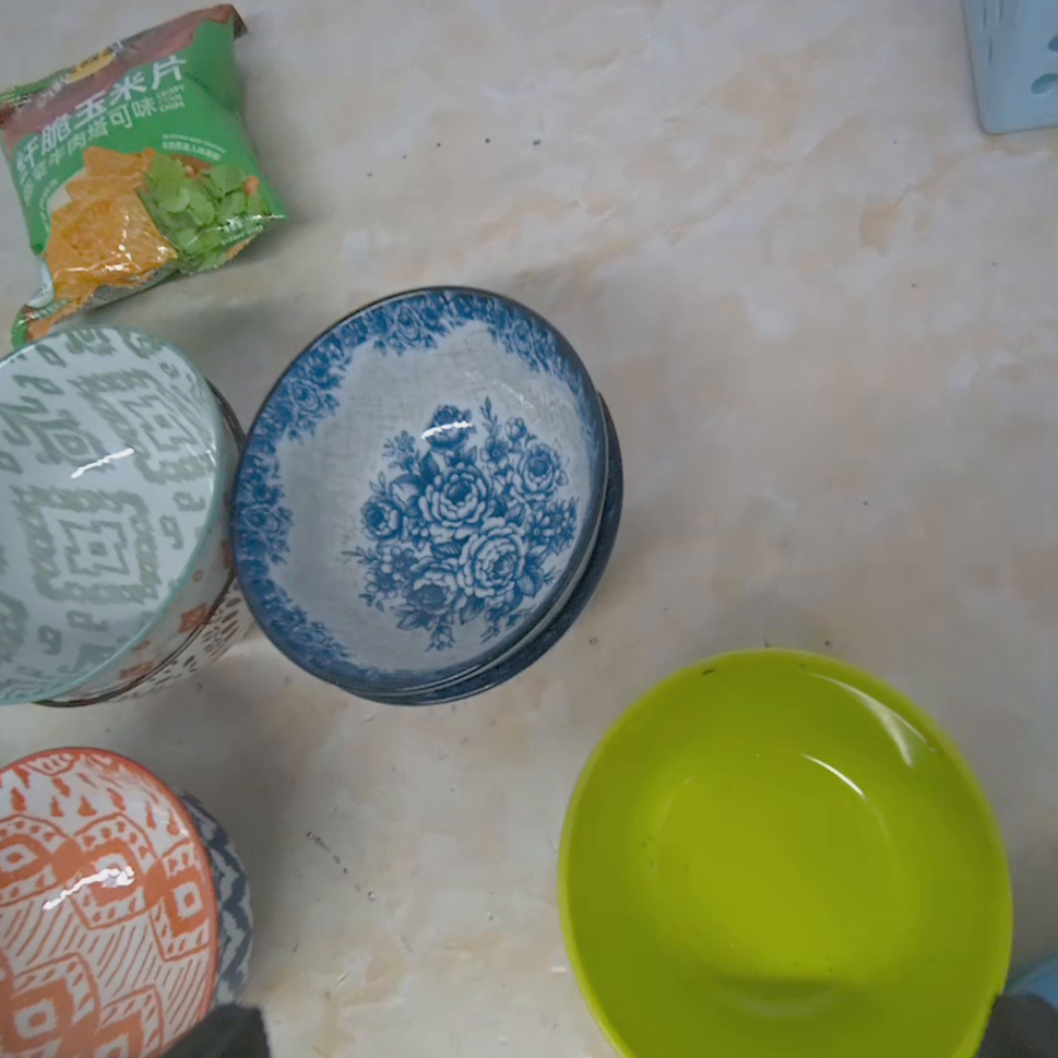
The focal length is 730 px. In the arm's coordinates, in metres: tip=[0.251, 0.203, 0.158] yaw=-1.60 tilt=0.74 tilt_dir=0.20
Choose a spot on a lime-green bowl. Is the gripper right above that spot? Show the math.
Lime-green bowl: at (784, 899)
Spot straight below the gripper: (709, 882)
Error right in the image: about 0.022 m
Error up in the image: about -0.003 m
Image right, in the arm's axes = (cos(yaw), sin(yaw)) = (cos(-1.60), sin(-1.60)) = (-0.029, -1.000)
Image up, in the arm's axes = (-sin(yaw), cos(yaw)) = (1.000, -0.029)
Move = error right * image right + error up * image up = 0.022 * (-0.029, -1.000) + (-0.003) * (1.000, -0.029) = (-0.004, -0.022) m
Target = tip + move = (0.251, 0.203) + (-0.004, -0.022) = (0.247, 0.181) m
Distance to move = sqrt((-0.004)^2 + (-0.022)^2) = 0.022 m
Lined up (within 0.02 m)? 0.022 >= 0.02, so no
